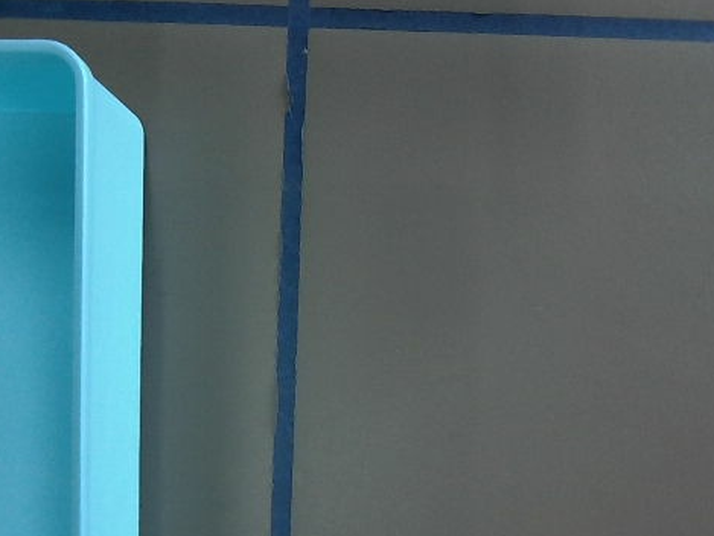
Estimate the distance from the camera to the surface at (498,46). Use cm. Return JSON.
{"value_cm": 35.4}
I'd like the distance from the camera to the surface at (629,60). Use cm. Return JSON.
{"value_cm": 35.6}
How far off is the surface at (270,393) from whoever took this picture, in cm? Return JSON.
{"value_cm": 36.3}
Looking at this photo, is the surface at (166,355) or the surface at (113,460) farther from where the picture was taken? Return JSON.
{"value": "surface at (166,355)"}
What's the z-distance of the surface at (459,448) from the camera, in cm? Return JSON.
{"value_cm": 36.6}
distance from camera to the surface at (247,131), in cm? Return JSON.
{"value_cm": 35.4}
